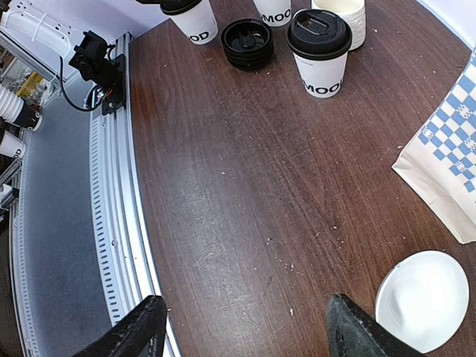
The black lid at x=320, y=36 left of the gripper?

nope

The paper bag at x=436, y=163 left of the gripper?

nope

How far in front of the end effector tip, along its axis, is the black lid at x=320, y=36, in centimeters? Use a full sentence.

The fingertips would draw level with the black lid at x=320, y=36 after a forward move of 25 cm.

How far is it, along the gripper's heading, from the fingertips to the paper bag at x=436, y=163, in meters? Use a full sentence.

Moving straight along its axis, the tool tip reaches the level of the paper bag at x=436, y=163 after 0.13 m.

